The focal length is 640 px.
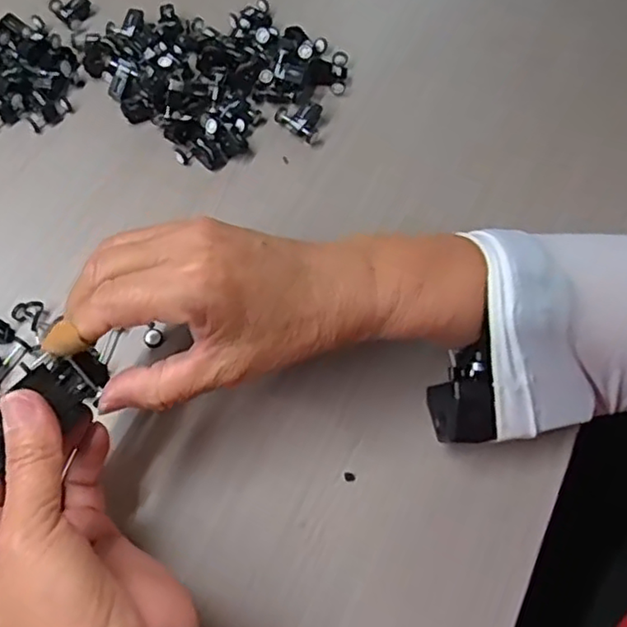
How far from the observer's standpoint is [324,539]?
320mm

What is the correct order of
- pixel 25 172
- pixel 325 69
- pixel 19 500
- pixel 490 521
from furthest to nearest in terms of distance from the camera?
1. pixel 325 69
2. pixel 25 172
3. pixel 490 521
4. pixel 19 500

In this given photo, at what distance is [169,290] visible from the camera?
24.6cm

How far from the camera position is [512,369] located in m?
0.31

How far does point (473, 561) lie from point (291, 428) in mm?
104

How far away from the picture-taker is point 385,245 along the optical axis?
0.31 meters

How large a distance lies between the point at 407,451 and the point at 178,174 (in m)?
0.22

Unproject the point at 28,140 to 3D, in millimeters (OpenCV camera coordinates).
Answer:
(-197, -118, 405)

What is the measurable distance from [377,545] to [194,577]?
0.295 feet

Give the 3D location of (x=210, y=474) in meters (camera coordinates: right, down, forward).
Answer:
(-0.055, 0.082, 0.324)

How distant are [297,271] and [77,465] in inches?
5.32

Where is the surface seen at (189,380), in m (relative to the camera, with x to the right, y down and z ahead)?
(-0.055, 0.029, 0.271)

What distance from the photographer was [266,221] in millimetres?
417

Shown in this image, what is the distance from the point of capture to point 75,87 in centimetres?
42.4

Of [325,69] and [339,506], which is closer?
[339,506]

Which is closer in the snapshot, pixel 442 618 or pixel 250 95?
pixel 442 618

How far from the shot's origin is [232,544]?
1.027 ft

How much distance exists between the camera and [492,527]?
331 mm

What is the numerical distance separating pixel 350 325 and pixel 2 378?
0.20m

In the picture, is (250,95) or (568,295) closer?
(568,295)

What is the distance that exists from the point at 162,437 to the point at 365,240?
14.3cm

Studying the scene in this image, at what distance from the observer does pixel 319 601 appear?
0.31 m

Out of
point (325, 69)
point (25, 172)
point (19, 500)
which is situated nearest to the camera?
point (19, 500)
